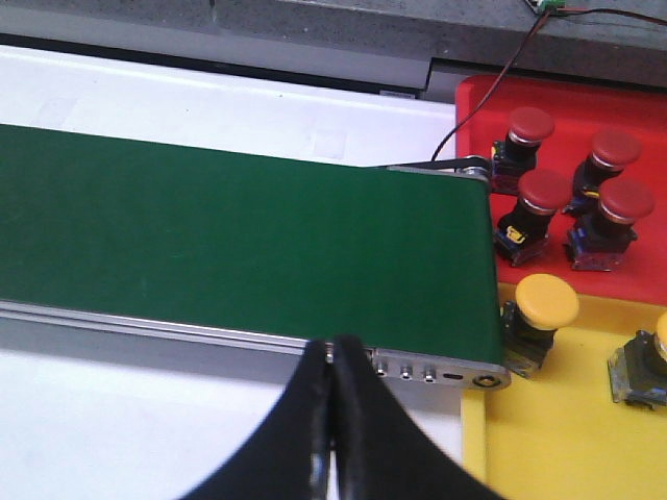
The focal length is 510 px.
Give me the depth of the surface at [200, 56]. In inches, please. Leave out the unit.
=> 22
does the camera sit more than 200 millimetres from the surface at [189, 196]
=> yep
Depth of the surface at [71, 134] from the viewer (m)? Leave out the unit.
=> 0.40
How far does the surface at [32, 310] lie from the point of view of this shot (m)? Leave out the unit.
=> 0.31
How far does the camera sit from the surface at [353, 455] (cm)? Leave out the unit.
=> 7
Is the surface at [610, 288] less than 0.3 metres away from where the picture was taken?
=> nope
